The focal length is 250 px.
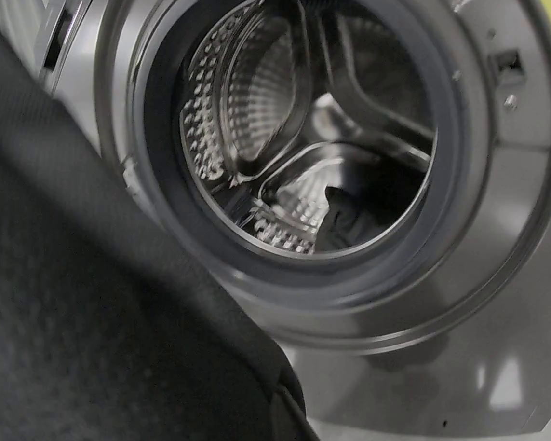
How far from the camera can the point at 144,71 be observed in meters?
0.214

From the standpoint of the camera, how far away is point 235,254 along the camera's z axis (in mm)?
324

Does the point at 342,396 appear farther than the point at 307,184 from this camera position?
No

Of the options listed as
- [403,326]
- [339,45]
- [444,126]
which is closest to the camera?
[444,126]

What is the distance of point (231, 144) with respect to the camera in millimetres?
568

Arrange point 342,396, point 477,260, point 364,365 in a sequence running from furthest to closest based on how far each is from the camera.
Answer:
point 342,396, point 364,365, point 477,260

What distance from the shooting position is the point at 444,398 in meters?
0.226

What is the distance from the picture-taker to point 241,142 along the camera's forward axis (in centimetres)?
56.0

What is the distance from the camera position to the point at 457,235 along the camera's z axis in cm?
16.6

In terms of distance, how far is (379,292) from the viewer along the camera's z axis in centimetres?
21.3

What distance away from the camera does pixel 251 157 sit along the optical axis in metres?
0.562

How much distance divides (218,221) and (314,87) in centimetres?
28.6

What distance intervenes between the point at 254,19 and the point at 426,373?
1.955ft

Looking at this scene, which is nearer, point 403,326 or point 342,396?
point 403,326

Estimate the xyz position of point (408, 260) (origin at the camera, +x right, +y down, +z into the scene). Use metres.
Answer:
(0.108, 0.030, 0.190)

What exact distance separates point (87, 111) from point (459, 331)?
49.5cm

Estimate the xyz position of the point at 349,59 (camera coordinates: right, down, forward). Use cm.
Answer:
(12.6, -26.8, 37.9)

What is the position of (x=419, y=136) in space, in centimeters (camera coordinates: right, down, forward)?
(24.7, -14.7, 39.8)

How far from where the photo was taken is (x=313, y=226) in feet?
1.760

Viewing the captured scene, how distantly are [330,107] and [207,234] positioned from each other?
0.303 m

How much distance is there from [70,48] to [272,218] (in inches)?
19.00

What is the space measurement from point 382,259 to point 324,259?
10.3 cm

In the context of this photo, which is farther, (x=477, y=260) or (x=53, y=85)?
(x=53, y=85)
